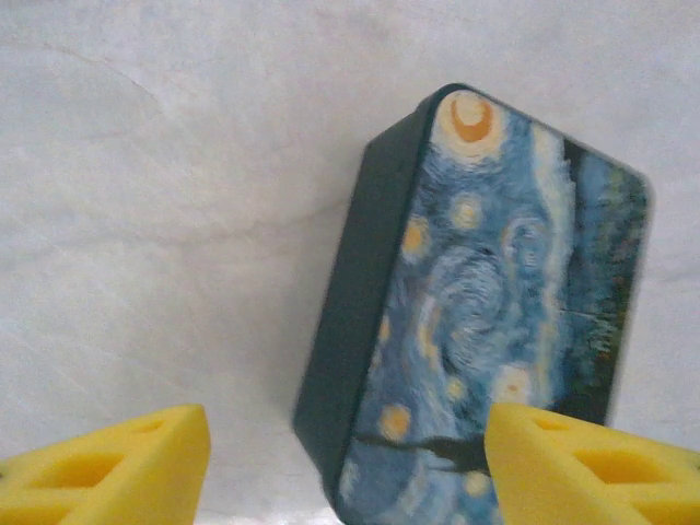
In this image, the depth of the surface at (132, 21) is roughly 19.6 cm.
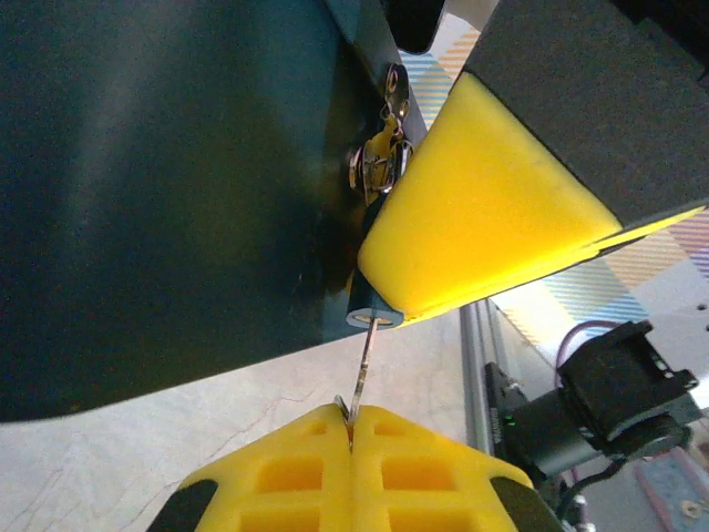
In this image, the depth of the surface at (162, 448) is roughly 16.6 cm.
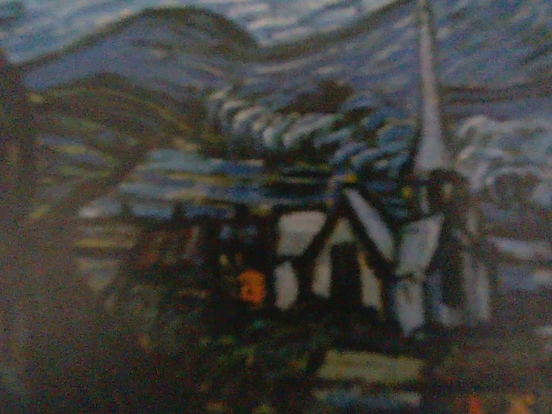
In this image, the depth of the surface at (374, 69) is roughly 11.1 cm.
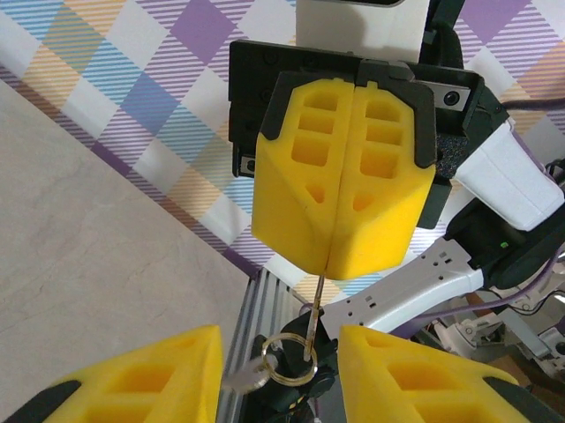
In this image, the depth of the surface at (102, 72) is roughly 66.1 cm.
